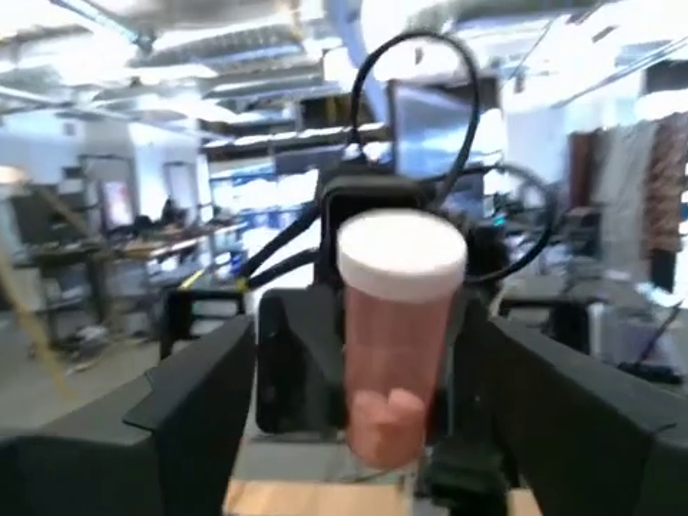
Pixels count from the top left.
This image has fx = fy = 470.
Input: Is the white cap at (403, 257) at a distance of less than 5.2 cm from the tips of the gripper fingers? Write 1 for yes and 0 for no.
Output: 1
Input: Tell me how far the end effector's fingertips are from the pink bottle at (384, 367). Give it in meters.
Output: From the fingertips, the distance to the pink bottle at (384, 367) comes to 0.012 m.
